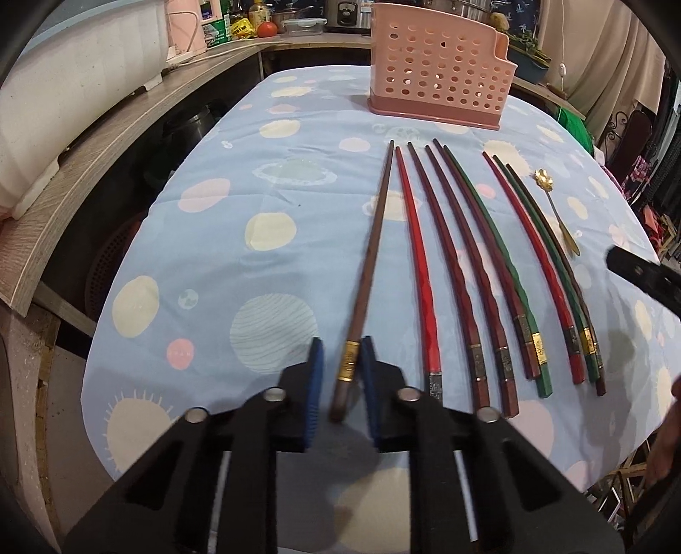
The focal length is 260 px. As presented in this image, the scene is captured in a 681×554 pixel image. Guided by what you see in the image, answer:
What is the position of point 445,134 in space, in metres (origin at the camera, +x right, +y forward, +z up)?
(0.118, 0.247, 0.160)

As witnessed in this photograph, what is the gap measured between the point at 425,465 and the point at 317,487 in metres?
0.073

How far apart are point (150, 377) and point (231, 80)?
0.689m

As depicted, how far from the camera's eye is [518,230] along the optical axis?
0.567ft

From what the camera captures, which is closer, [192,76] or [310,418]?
[310,418]

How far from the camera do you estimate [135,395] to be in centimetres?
10.6

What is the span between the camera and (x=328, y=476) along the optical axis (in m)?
0.094

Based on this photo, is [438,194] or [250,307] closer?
[250,307]

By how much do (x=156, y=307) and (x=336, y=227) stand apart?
0.130m

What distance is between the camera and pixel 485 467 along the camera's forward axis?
0.153 ft

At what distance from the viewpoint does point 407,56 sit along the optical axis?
20.3 cm

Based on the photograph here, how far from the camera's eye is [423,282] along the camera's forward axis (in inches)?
5.69

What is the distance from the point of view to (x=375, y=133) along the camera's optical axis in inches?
9.40

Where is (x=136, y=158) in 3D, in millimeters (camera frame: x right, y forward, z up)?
(-502, 446, 288)

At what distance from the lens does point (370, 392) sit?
88mm

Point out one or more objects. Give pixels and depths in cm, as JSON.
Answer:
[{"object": "brown chopstick", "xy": [369, 273], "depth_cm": 15.0}, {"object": "pink holder", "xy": [441, 68], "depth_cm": 21.0}, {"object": "blue spotted cloth", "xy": [213, 239], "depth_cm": 16.5}]

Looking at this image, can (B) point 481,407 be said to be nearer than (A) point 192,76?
Yes

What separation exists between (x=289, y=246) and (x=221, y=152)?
0.154m
